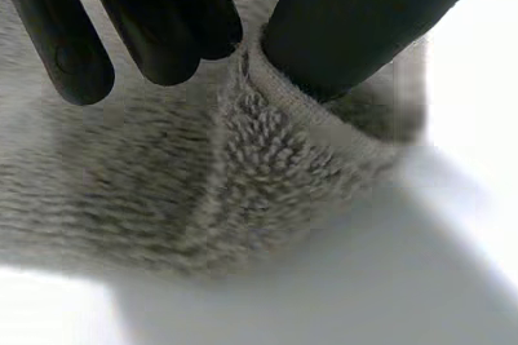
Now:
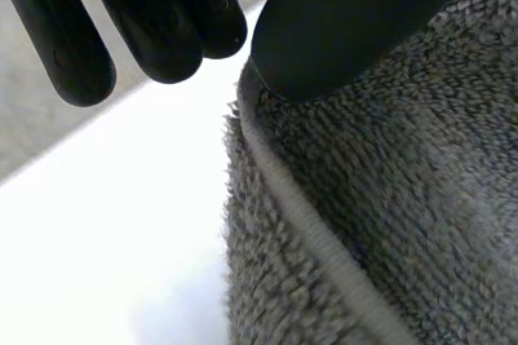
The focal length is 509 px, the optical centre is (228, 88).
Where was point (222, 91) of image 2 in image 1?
out of view
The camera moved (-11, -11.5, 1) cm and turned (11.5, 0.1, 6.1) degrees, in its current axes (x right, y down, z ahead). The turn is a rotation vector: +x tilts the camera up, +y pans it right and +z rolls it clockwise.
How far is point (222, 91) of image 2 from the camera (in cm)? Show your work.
Same point in image 1: out of view, so can't triangulate
Depth ≈ 53.7 cm
